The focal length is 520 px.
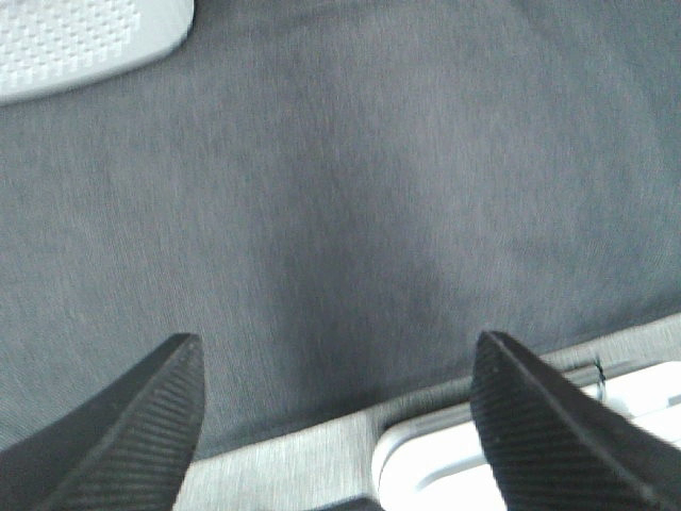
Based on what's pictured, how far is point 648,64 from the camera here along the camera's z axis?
1.309ft

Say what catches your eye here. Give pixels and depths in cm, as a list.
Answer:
- white fitting (451, 456): 32.5 cm

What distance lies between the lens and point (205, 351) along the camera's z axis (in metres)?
0.35

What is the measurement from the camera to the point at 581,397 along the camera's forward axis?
0.09m

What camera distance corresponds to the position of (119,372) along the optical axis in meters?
0.35

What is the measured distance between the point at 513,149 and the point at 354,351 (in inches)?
7.29

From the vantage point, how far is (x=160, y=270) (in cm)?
36.1

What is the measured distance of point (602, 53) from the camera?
1.311 feet

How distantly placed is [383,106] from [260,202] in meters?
0.12

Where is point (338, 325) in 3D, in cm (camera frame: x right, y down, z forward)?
(0.0, 6.3, 35.7)

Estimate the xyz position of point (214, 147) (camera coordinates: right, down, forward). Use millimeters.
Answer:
(-89, -61, 378)

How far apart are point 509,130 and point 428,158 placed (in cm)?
6.4

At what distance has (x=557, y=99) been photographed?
39.2 cm

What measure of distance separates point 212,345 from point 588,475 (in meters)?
0.31

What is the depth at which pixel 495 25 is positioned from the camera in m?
0.40

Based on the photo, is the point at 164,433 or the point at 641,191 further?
the point at 641,191

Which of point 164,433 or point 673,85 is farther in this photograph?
point 673,85
